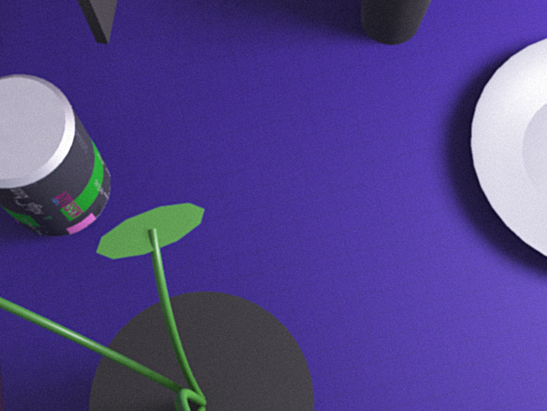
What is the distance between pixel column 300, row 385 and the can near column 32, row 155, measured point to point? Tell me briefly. About 206 mm, straight-line.
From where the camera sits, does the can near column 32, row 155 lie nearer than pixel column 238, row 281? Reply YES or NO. YES
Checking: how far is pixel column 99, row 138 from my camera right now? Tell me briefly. I'd say 613 mm.
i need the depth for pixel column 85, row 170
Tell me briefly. Roughly 533 mm.
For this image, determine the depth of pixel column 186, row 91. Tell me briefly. About 623 mm.
